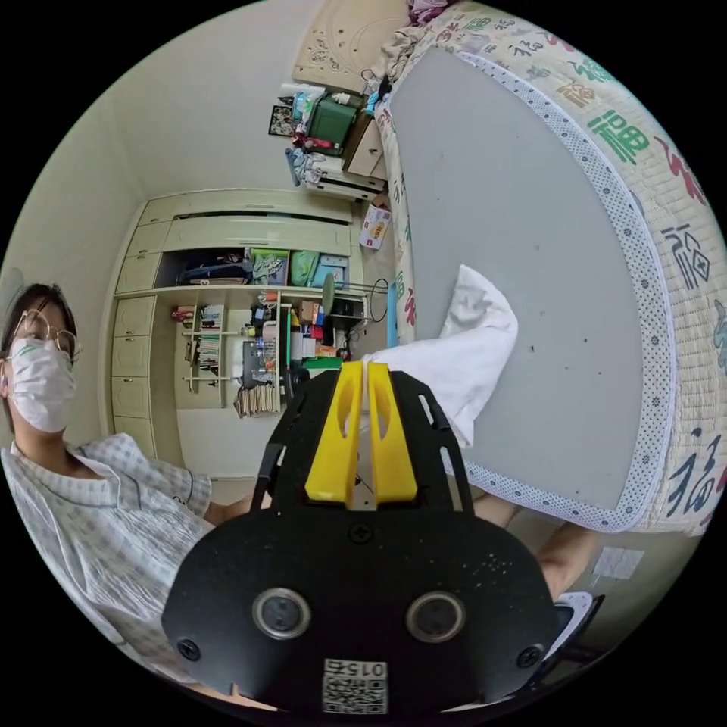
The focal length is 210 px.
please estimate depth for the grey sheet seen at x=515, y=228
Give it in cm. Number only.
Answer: 23.7
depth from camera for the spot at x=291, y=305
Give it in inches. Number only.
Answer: 96.1
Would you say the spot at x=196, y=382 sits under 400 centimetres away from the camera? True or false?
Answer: true
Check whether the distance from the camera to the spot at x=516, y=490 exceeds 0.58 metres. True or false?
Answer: false
